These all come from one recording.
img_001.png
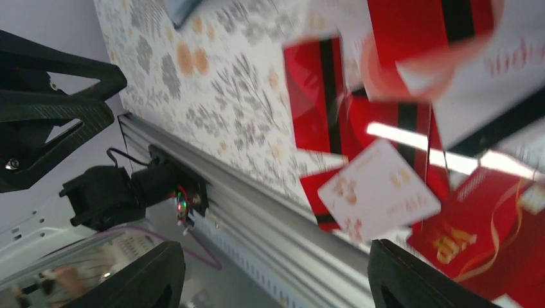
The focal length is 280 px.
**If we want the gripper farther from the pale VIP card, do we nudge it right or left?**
left

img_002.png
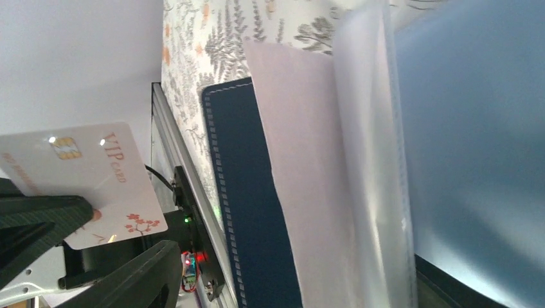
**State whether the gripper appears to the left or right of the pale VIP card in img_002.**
right

